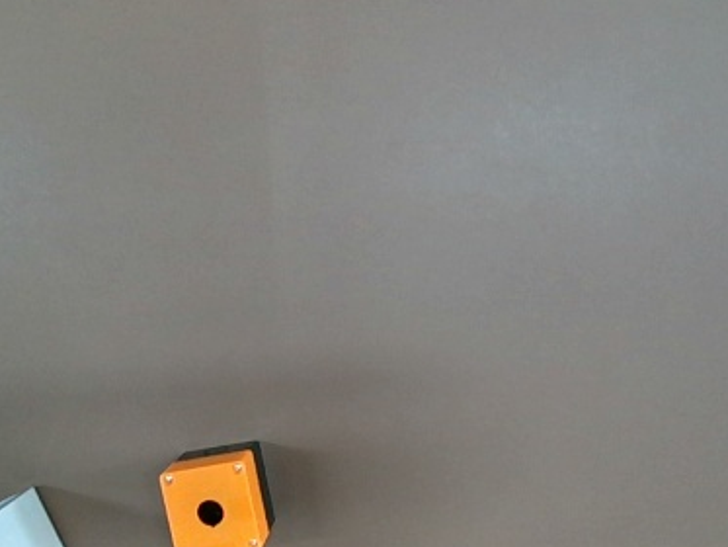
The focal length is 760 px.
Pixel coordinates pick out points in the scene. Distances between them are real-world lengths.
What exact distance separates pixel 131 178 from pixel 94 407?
0.677 feet

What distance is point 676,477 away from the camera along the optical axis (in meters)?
0.647

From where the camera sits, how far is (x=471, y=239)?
2.128ft

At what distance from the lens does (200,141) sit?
0.662 m

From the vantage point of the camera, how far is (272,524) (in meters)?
0.660

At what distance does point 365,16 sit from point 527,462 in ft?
1.340

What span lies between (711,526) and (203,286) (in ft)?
1.628

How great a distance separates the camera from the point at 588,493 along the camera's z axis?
653 mm

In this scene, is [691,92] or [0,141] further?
[0,141]

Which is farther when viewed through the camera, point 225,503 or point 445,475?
point 445,475

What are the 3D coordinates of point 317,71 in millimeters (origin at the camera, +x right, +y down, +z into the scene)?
(-39, -171, 651)

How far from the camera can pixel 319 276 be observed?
660 millimetres

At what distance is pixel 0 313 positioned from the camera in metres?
0.684

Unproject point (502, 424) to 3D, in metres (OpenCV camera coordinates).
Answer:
(0.122, 0.133, 0.656)

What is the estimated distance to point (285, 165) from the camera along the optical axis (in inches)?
25.88

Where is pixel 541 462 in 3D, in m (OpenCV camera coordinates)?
(0.157, 0.167, 0.655)

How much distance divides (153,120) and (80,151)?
0.229 ft

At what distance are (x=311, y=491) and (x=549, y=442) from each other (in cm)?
21.6

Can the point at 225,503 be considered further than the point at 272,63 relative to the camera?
No

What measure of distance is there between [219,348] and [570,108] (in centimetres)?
36.7

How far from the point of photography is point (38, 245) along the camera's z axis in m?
0.678
